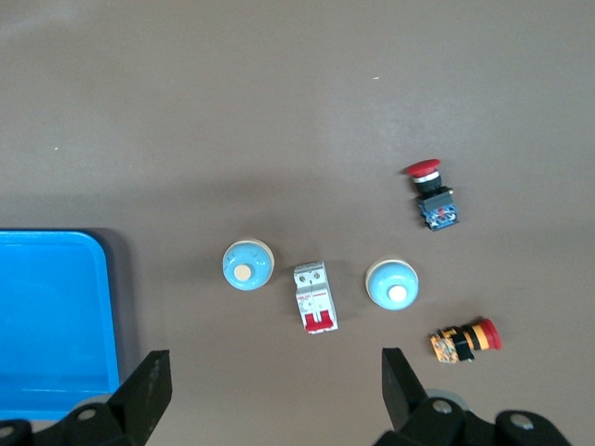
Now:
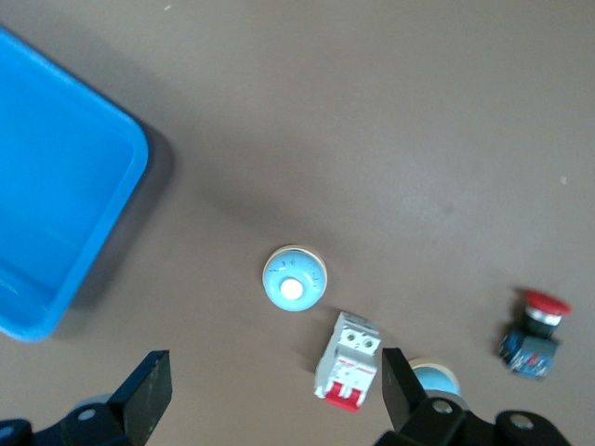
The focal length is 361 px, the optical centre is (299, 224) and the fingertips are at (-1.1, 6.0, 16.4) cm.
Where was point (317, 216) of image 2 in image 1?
[236, 213]
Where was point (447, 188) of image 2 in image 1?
[305, 136]
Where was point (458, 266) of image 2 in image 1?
[351, 182]
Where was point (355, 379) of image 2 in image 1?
[318, 304]
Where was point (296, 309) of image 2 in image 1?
[260, 284]
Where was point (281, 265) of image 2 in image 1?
[228, 261]
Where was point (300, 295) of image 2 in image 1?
[251, 272]
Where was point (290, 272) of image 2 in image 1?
[236, 262]
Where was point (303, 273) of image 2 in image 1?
[244, 256]
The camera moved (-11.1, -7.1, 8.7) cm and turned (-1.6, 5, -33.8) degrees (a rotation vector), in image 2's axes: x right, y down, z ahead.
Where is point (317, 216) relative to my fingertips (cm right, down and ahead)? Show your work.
Match in image 1: (236, 213)
Lens distortion: small
Corrected for the turn = (236, 213) rotated by (1.6, -5, 33.8) degrees = (225, 160)
Disparity in x = 225 - 317 = -92 px
Pixels from centre = 225 - 299 = -74 px
Depth = (focal length × move right - pixels from centre × move ahead) / disparity = (361 × (-11.1) - (-74) × 8.7) / (-92) = (-4007.1 - (-643.8)) / (-92) = -3363.3 / (-92) = 36.6 cm
Right of the camera = (x - centre x) × depth / focal length = (317 - 299) × 36.6 / 361 = 1.8 cm
Down from the camera = (y - centre y) × depth / focal length = (216 - 224) × 36.6 / 361 = -0.8 cm
From the fingertips = (right, down, depth) - fingertips = (1.8, -0.8, 36.6) - (-1.1, 6.0, 16.4) = (2.9, -6.8, 20.2) cm
Between the fingers? no
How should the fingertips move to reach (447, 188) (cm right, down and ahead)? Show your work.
Match in image 1: (305, 136)
Lens distortion: small
Corrected for the turn = (305, 136) rotated by (1.6, -5, 33.8) degrees = (326, 135)
Disparity in x = 326 - 447 = -121 px
Pixels from centre = 326 - 299 = 27 px
Depth = (focal length × move right - pixels from centre × move ahead) / disparity = (361 × (-11.1) - 27 × 8.7) / (-121) = (-4007.1 - 234.9) / (-121) = -4242 / (-121) = 35.1 cm
Right of the camera = (x - centre x) × depth / focal length = (447 - 299) × 35.1 / 361 = 14.4 cm
Down from the camera = (y - centre y) × depth / focal length = (188 - 224) × 35.1 / 361 = -3.5 cm
From the fingertips = (right, down, depth) - fingertips = (14.4, -3.5, 35.1) - (-1.1, 6.0, 16.4) = (15.5, -9.5, 18.7) cm
Between the fingers? no
